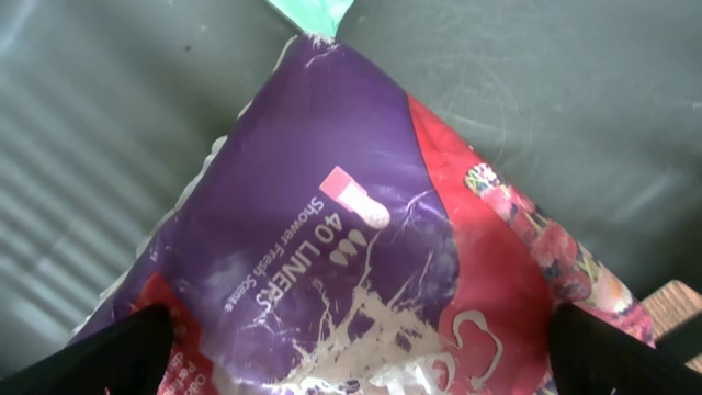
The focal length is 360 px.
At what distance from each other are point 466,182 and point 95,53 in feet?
0.444

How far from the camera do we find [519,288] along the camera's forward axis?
0.271ft

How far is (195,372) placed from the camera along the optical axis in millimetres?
86

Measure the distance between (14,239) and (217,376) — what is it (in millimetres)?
129

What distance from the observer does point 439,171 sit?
82 millimetres

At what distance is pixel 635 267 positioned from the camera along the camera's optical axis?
0.131 meters

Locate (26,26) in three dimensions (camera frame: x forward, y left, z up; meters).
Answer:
(0.124, 0.114, 0.060)

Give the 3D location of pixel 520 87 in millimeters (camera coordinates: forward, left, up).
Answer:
(122, -58, 38)

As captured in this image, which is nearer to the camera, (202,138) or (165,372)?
(165,372)

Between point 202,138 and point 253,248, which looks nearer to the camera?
point 253,248

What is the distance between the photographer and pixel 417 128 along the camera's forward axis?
8.5cm

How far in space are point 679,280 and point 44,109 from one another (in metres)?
0.235

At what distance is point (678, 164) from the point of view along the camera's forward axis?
123 millimetres

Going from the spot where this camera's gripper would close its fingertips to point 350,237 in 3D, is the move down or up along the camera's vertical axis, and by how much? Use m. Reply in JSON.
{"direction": "up", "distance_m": 0.025}

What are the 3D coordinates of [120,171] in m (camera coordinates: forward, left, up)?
(0.139, 0.091, 0.011)

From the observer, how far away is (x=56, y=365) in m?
0.063

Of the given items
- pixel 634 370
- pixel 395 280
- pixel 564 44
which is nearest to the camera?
pixel 634 370

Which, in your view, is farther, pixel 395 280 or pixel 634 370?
pixel 395 280

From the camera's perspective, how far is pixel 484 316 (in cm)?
8.3

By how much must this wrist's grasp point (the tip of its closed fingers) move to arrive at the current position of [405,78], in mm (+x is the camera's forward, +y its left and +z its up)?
(28, -19, 75)

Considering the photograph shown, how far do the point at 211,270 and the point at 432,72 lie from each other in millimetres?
94

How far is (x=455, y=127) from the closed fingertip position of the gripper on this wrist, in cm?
7.6

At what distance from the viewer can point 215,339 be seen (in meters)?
0.084

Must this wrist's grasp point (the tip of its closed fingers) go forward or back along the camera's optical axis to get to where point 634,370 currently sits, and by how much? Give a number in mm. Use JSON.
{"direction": "back", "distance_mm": 34}

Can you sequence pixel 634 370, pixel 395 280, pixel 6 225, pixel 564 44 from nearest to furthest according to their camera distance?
pixel 634 370 → pixel 395 280 → pixel 564 44 → pixel 6 225
